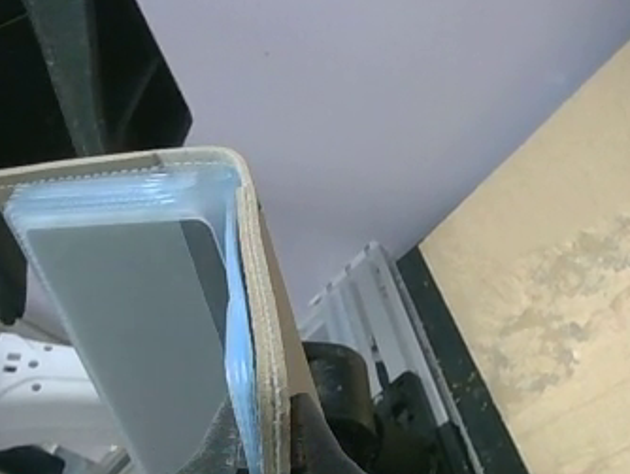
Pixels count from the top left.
How much distance separates the camera from pixel (208,133) in centimeters? Leave out the unit. 69
Estimate how far from the lens pixel (165,131) is. I need it in centimeters. Leave out the unit. 25
Depth reading at pixel (364,456) in centimeters? Leave out the unit. 47
how much deeper in the frame is pixel (61,342) than pixel (502,433)
I need it in centimeters. Leave out the unit. 26
